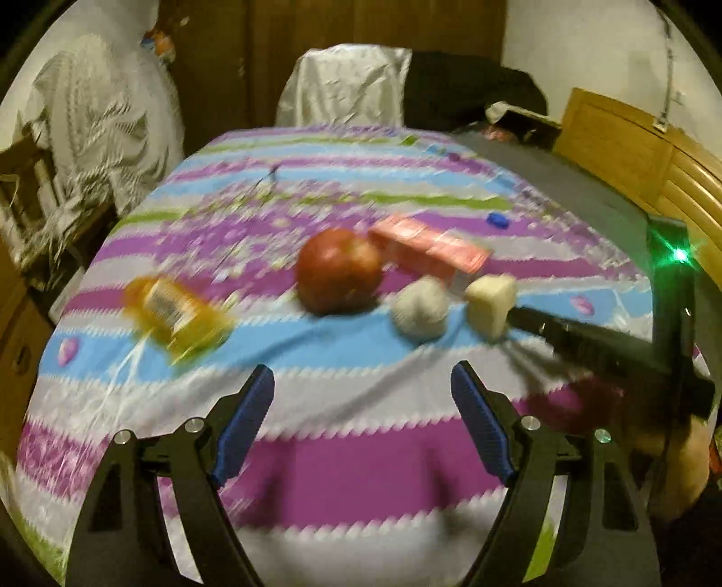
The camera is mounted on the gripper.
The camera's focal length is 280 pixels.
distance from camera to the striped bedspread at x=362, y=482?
about 0.135 m

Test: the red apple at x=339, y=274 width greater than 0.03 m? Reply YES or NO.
YES

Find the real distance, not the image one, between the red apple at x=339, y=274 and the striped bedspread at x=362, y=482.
about 0.157 m

